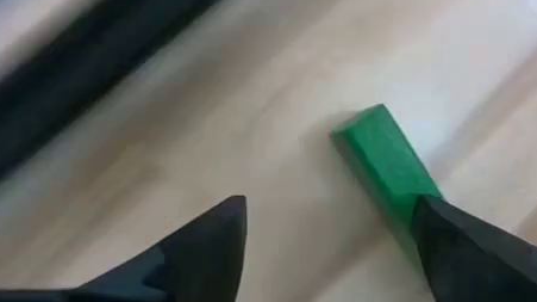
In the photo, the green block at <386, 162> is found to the right of the gripper.
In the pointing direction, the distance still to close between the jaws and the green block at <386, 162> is 13 mm.
